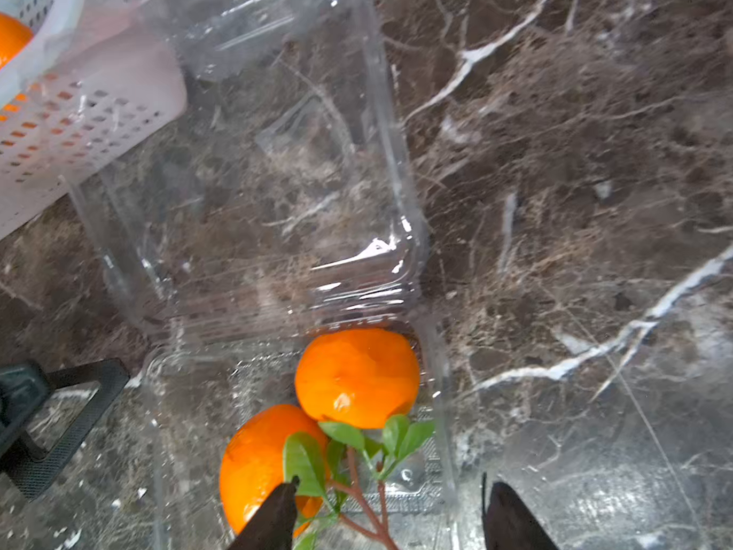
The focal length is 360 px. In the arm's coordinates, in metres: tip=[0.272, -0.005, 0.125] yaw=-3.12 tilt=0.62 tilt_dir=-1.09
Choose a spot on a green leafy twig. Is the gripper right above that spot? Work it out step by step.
Green leafy twig: pixel (405, 436)
Spot straight below the gripper: (451, 407)
Error right in the picture ≈ -0.016 m
Error up in the picture ≈ -0.005 m
Picture right, in the arm's axes = (cos(yaw), sin(yaw)) = (cos(-3.12), sin(-3.12)) = (-1.000, -0.022)
Picture up, in the arm's axes = (-sin(yaw), cos(yaw)) = (0.022, -1.000)
Move = error right × picture right + error up × picture up = -0.016 × (-1.000, -0.022) + (-0.005) × (0.022, -1.000) = (0.016, 0.005) m
Target = tip + move = (0.272, -0.005) + (0.016, 0.005) = (0.288, 0.000) m
Length of the move = √(0.016² + 0.005²) = 0.017 m
Lined up (within 0.02 m)? 0.017 < 0.02, so yes
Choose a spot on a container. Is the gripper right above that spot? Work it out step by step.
Container: pixel (255, 224)
Spot straight below the gripper: (451, 407)
Error right in the picture ≈ -0.137 m
Error up in the picture ≈ 0.109 m
Picture right, in the arm's axes = (cos(yaw), sin(yaw)) = (cos(-3.12), sin(-3.12)) = (-1.000, -0.022)
Picture up, in the arm's axes = (-sin(yaw), cos(yaw)) = (0.022, -1.000)
Move = error right × picture right + error up × picture up = -0.137 × (-1.000, -0.022) + 0.109 × (0.022, -1.000) = (0.139, -0.106) m
Target = tip + move = (0.272, -0.005) + (0.139, -0.106) = (0.411, -0.111) m
Length of the move = √(0.139² + (-0.106)²) = 0.175 m
Lined up (within 0.02 m)? 0.175 ≥ 0.02, so no
